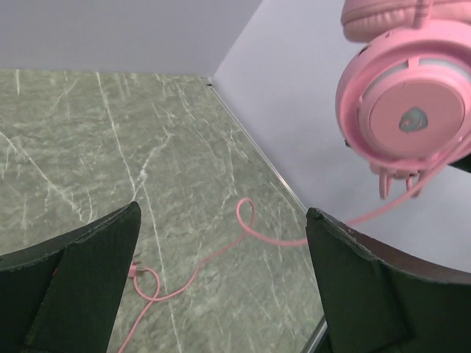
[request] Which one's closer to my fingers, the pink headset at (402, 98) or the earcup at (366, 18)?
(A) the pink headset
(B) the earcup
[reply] A
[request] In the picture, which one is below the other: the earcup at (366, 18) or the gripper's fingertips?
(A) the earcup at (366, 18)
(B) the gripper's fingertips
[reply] B
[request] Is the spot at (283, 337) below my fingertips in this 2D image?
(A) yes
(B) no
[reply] A
